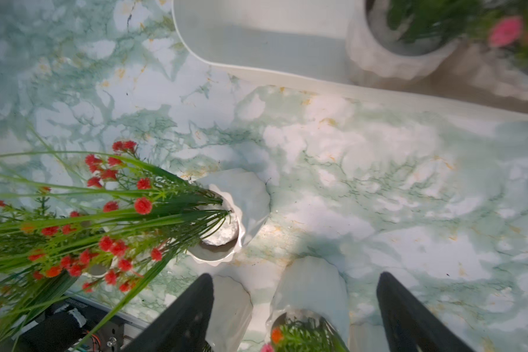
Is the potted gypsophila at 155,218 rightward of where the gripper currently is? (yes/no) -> No
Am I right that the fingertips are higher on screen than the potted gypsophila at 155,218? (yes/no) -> No
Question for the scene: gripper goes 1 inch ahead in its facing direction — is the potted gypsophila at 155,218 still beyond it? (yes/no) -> Yes
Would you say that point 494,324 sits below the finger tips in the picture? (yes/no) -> Yes
